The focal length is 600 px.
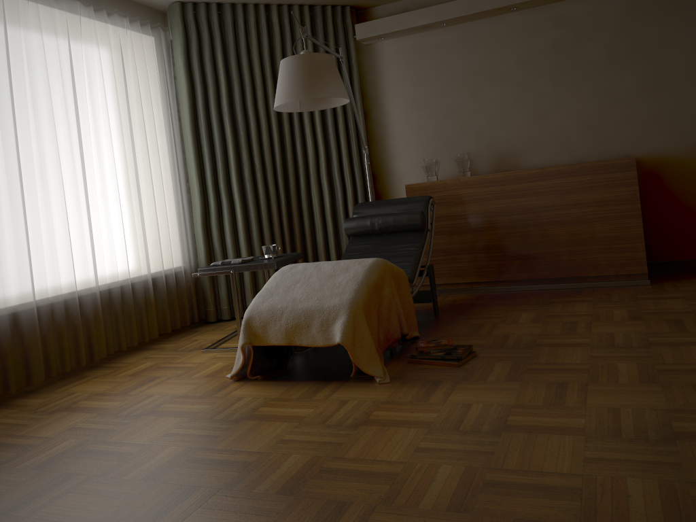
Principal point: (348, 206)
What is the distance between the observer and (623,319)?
3.32 m

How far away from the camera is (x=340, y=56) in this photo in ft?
13.9

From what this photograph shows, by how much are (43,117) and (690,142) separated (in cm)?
438

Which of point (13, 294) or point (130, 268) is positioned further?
point (130, 268)

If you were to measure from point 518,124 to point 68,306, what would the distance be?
353cm

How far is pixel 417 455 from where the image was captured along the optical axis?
1.93 metres

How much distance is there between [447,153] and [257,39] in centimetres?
182

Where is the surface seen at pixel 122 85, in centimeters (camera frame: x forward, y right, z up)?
(412, -155, 83)

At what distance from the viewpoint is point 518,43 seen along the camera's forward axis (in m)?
4.81

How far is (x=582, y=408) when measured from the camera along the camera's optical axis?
7.08 ft

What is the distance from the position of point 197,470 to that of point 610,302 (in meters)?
2.79

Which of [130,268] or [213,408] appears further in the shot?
[130,268]

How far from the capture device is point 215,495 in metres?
1.82

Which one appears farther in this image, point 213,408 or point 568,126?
point 568,126

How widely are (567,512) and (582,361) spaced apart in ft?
4.19

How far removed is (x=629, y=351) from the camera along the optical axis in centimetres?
274

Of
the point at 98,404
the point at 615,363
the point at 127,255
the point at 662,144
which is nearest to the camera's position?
the point at 615,363

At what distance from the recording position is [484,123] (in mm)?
4956

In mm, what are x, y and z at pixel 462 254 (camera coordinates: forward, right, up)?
(4648, 887, -368)

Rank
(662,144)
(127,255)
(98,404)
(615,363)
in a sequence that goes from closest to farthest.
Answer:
(615,363) → (98,404) → (127,255) → (662,144)

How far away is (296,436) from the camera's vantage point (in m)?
2.21

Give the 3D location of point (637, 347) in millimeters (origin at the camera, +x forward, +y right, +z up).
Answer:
(2786, 1345, -653)

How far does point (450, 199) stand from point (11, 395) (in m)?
3.16
